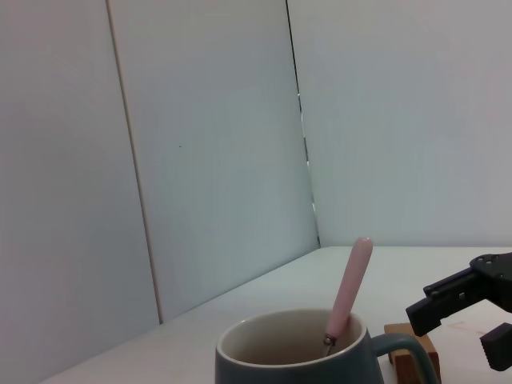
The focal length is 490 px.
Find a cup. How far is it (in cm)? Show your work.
Position in the image: (274, 348)
Endpoints: (217, 346), (420, 346)
Apparent size = 420 - 217 = 203 px
Physical size ~ 10.9 cm
Distance from the camera = focal length * physical size / apparent size = 490 * 10.9 / 203 = 26.3 cm
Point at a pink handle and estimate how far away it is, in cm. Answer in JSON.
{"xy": [342, 312], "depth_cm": 25.5}
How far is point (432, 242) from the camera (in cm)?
77.0
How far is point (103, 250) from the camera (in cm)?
53.7
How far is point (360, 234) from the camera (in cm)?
84.6
